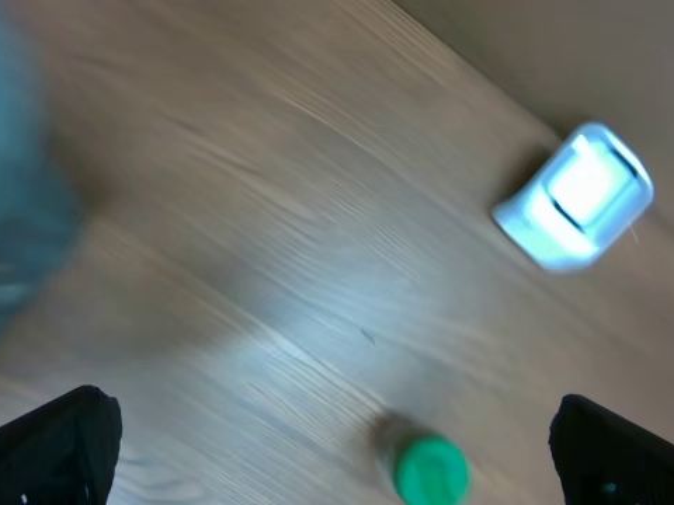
To be in line with the green-lidded jar at column 424, row 463, the fingertips should slide 8 centimeters right.
In the gripper's forward direction, the gap from the tips to the green-lidded jar at column 424, row 463 measures 20 centimeters.
The up/down move of the end effector in its own frame that lines it up with the green-lidded jar at column 424, row 463 is 26 centimeters down.
